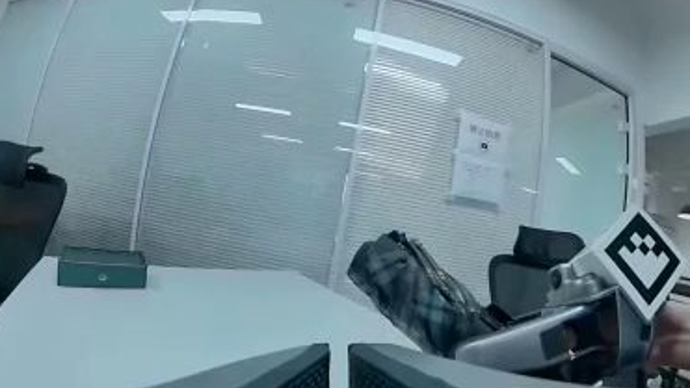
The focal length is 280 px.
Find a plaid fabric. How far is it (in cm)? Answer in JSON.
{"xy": [421, 299], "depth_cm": 18.8}
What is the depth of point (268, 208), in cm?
135.5
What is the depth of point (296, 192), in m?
1.361
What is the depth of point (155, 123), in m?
1.320
